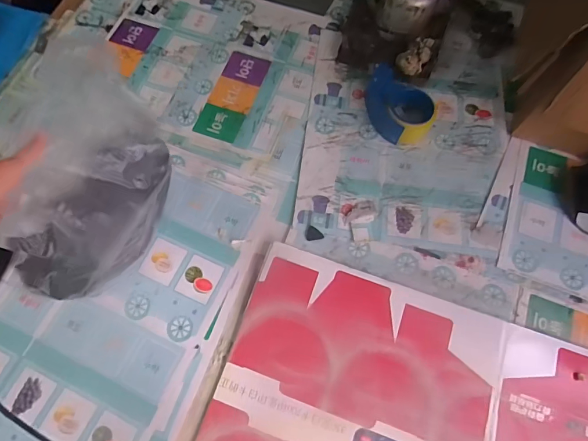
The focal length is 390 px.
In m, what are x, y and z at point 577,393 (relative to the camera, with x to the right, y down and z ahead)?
(0.432, 0.264, 0.603)

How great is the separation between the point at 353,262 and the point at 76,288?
17.43 inches

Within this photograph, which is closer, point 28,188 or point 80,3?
point 28,188

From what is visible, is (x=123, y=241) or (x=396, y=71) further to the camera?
(x=396, y=71)

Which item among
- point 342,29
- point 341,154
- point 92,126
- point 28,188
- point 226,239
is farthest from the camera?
point 342,29

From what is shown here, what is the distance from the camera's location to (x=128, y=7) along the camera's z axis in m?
0.875

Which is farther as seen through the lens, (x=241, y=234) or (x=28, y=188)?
(x=241, y=234)

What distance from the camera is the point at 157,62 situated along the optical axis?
812 mm

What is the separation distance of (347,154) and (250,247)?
26.6 cm

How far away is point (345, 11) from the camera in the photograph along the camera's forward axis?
2.928ft

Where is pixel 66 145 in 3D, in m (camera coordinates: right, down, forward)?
(-0.313, -0.103, 0.525)

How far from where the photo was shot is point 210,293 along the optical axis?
2.055 feet

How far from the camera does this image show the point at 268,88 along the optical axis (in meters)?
0.794

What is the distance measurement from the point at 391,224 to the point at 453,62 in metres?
0.419

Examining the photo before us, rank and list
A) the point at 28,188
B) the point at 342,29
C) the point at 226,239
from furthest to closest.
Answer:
the point at 342,29 → the point at 226,239 → the point at 28,188

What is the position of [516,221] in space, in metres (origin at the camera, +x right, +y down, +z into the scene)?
(0.402, 0.002, 0.711)

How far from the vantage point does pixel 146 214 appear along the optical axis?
629 mm

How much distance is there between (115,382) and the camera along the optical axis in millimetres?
576

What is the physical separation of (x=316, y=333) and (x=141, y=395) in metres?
0.275

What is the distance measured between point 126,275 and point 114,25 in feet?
1.906

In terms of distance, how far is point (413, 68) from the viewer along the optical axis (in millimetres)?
789

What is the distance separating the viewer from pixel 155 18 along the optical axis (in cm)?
86.2

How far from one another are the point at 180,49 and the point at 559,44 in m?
0.696
